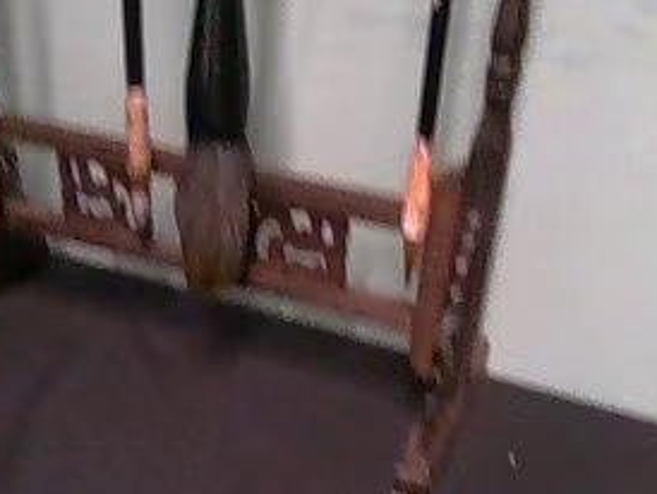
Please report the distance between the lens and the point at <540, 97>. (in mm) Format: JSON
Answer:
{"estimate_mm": 385}
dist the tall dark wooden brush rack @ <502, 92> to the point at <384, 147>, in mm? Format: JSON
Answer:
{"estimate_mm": 99}
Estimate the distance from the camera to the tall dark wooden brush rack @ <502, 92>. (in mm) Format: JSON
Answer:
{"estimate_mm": 331}
